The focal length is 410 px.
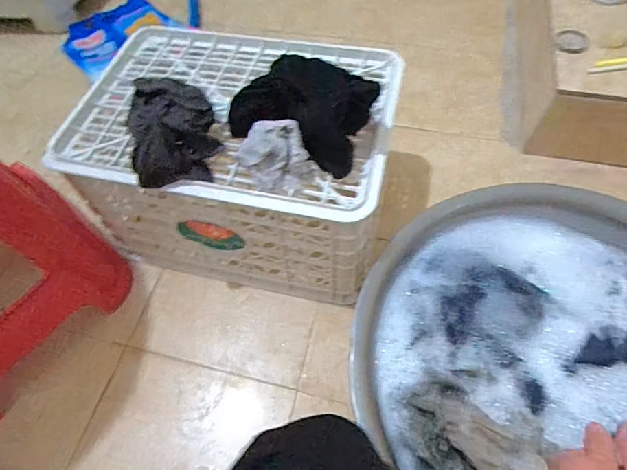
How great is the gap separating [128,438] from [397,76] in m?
0.700

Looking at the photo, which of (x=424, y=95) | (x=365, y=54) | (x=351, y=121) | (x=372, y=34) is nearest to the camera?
(x=351, y=121)

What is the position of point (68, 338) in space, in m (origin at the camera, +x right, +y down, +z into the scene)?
(-0.423, 0.178, 0.709)

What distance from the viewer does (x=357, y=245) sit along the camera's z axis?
58.6cm

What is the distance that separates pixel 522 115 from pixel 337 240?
66.2 centimetres

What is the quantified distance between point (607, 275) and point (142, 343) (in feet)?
2.473

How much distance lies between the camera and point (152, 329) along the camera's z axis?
727mm

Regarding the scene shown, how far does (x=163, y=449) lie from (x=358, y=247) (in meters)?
0.430

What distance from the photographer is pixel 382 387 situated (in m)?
0.521

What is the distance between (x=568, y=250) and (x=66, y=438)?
2.751ft

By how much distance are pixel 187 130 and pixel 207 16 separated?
2.684 ft

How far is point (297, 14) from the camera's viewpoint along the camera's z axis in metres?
1.201

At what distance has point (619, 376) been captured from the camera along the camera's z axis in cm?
53.9

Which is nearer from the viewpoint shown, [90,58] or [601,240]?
[601,240]

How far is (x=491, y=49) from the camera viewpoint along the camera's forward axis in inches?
43.23

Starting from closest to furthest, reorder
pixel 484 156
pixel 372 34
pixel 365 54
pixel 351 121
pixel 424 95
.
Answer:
pixel 351 121 < pixel 365 54 < pixel 484 156 < pixel 424 95 < pixel 372 34

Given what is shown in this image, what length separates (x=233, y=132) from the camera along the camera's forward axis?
1.902 ft

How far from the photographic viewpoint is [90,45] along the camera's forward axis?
3.661 feet

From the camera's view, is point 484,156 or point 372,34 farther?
point 372,34

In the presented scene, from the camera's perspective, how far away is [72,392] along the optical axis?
2.221 ft

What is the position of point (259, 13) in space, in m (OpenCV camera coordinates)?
(-0.158, -0.643, 1.188)

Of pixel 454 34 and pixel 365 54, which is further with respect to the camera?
pixel 454 34

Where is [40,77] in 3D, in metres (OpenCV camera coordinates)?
(-0.675, -0.389, 1.003)
